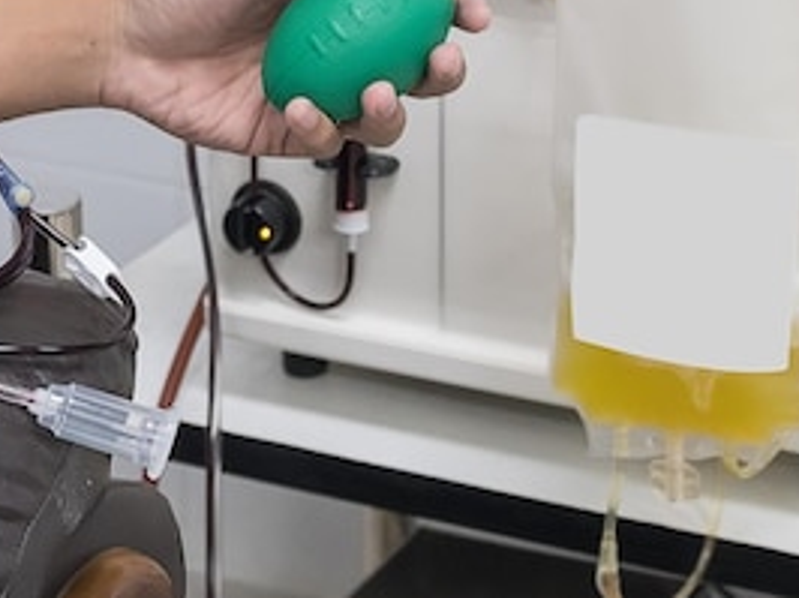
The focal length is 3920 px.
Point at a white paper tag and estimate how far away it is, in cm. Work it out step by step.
Pixel: (683, 244)
Edges: (605, 115), (761, 371)
Span in the image = sqrt((761 - 605)^2 + (371 - 115)^2) = 300 px
Physical span: about 9.5 cm
Distance from the camera = focal length * physical span / span in the image = 3920 * 9.5 / 300 = 124.1 cm
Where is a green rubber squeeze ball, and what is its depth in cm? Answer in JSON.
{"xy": [358, 34], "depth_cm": 119.8}
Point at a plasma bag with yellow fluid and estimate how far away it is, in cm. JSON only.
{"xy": [692, 151], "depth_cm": 123.3}
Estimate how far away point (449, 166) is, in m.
1.33
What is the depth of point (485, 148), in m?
1.32
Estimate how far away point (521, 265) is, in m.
1.33
